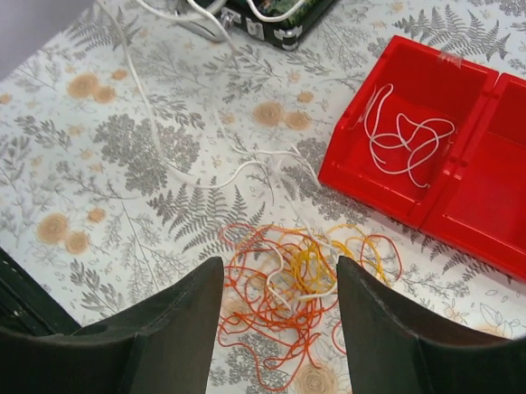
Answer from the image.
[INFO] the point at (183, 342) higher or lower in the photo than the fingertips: lower
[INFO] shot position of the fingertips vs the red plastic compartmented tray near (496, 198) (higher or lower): lower
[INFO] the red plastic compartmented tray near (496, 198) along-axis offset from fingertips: 193 mm
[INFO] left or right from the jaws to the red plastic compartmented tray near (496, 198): right
